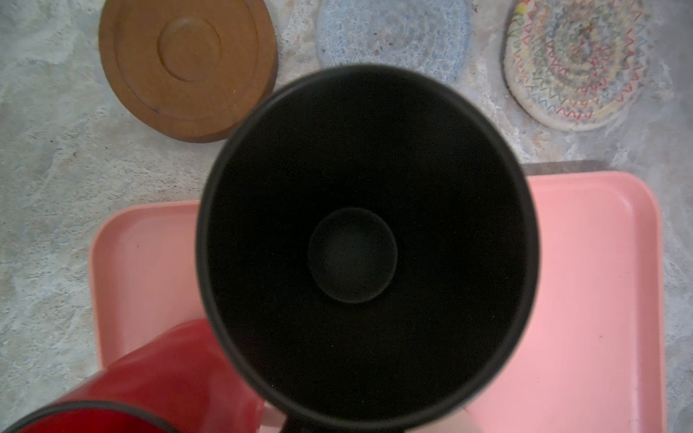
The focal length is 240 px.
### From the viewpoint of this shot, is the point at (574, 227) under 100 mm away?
Nope.

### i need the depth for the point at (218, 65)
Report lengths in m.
~0.159 m.

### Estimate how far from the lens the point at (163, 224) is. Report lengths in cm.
~16.3 cm.

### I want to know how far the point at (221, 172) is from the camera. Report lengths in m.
~0.067 m.

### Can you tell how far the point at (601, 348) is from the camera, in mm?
~181 mm.

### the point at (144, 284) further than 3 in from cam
Yep.

